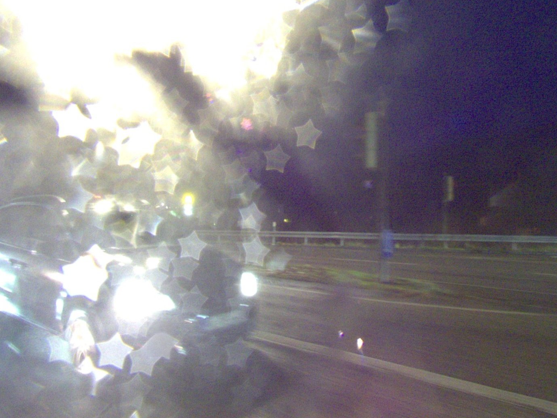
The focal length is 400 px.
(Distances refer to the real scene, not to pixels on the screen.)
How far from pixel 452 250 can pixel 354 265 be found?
354 inches

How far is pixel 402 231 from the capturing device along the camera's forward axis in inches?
936

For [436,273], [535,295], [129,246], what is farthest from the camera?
[436,273]

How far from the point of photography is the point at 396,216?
2395 cm

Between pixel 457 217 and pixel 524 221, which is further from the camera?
pixel 457 217

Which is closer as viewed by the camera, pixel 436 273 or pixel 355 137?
pixel 355 137

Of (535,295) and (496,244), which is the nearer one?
(535,295)

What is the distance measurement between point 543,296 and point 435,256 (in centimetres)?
849

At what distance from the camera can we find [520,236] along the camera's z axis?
18669 millimetres

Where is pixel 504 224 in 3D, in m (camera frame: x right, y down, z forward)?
(12.38, 0.82, 22.33)

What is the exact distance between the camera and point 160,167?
13474 mm

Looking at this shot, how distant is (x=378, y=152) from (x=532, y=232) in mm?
19428

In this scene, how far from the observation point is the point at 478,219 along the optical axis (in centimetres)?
2779

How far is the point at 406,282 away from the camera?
8286mm

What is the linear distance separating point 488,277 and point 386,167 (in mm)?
3828

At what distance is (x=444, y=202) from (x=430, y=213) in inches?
292

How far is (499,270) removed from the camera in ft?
36.9

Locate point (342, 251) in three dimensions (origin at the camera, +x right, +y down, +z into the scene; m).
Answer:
(3.14, 1.98, 19.63)

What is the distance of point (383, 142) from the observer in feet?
27.2

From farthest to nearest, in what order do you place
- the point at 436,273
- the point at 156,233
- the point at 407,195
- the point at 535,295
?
1. the point at 407,195
2. the point at 436,273
3. the point at 535,295
4. the point at 156,233

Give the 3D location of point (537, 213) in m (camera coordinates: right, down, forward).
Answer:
(15.79, 0.26, 24.82)

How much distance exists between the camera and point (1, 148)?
26989 millimetres

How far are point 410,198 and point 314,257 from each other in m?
10.9
